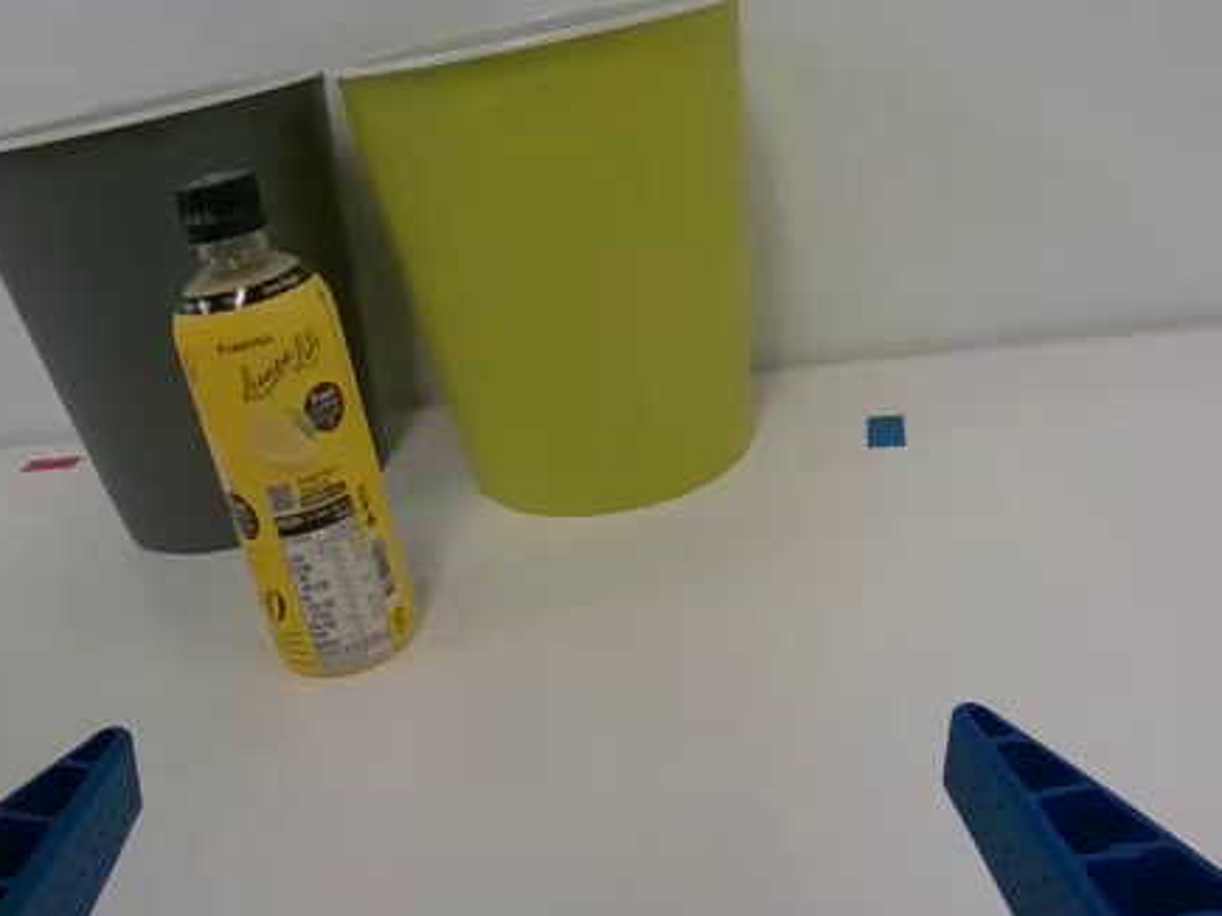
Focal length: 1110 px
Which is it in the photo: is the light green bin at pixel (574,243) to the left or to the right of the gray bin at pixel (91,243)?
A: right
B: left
A
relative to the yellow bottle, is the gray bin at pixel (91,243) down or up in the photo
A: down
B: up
B
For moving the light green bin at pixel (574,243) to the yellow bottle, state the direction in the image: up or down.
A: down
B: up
A
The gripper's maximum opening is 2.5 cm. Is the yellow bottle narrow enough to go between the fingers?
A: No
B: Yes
A
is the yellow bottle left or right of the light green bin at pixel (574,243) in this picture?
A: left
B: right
A
